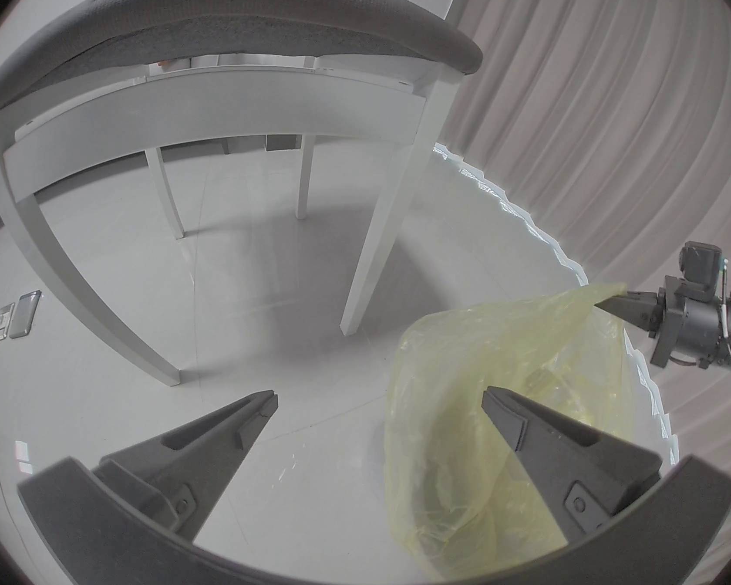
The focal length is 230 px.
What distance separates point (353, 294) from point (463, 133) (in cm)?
156.5

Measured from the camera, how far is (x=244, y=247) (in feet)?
1.658

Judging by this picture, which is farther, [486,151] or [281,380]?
[486,151]

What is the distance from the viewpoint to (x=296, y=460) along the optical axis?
0.290 meters

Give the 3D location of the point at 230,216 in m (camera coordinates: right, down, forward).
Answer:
(-0.378, -0.208, 0.556)

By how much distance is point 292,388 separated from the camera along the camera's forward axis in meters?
0.356

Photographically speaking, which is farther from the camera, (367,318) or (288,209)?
(288,209)

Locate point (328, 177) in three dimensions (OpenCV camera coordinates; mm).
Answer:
(-143, -442, 799)

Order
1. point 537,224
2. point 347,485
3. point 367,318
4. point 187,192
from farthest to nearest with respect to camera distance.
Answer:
point 537,224, point 187,192, point 367,318, point 347,485

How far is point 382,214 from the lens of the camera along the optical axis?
22.9cm

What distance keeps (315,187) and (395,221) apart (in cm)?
61.2

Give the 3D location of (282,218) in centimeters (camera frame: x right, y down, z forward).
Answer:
(-23.6, -20.6, 59.6)

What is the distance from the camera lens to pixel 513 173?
42.56 inches

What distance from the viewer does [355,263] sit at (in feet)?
1.826

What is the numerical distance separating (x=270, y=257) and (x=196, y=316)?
0.210 meters

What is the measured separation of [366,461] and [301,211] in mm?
593

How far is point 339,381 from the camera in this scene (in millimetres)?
381

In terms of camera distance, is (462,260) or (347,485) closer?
(347,485)

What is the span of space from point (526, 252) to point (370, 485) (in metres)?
1.023

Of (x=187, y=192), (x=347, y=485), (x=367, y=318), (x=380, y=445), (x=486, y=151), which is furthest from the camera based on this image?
(x=486, y=151)

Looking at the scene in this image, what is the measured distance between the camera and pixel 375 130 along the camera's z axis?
0.143 m

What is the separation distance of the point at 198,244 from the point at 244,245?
12.1 cm

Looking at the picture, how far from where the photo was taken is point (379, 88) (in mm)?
117
